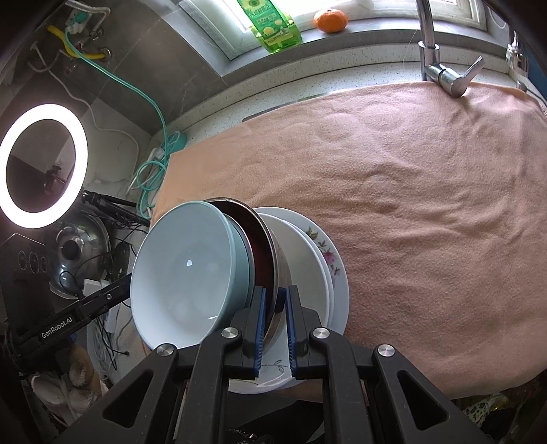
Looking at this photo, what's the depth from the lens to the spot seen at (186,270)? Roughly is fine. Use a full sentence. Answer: The scene depth at the spot seen at (186,270) is 16 centimetres.
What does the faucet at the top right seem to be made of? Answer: Shiny metal
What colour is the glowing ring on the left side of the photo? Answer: White
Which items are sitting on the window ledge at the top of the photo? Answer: A green bottle and an orange fruit
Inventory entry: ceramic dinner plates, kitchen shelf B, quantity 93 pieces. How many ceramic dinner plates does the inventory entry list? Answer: The entry lists 93 pieces.
